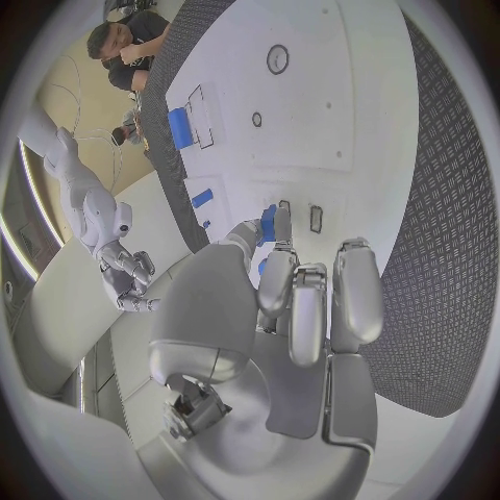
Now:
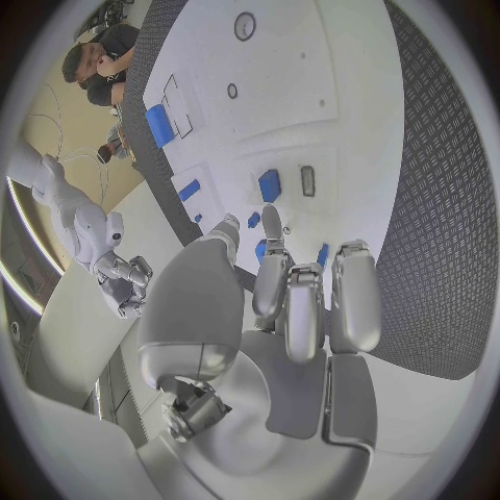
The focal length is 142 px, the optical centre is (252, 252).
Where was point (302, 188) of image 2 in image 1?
[310, 223]
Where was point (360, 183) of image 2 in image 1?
[363, 231]
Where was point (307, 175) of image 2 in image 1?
[316, 214]
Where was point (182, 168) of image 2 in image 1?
[197, 174]
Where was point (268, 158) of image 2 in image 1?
[282, 190]
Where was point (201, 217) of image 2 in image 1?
[209, 223]
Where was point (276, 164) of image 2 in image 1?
[289, 196]
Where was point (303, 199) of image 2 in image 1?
[310, 233]
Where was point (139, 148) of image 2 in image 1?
[154, 141]
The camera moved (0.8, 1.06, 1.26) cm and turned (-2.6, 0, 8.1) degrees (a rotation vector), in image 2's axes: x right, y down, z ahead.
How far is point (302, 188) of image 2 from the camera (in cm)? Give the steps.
Same point in image 1: (310, 223)
Lens distortion: too large to triangulate
Depth ≈ 12.2 cm
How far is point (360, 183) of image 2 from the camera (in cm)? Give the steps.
Same point in image 1: (363, 231)
Lens distortion: too large to triangulate
Depth ≈ 8.9 cm
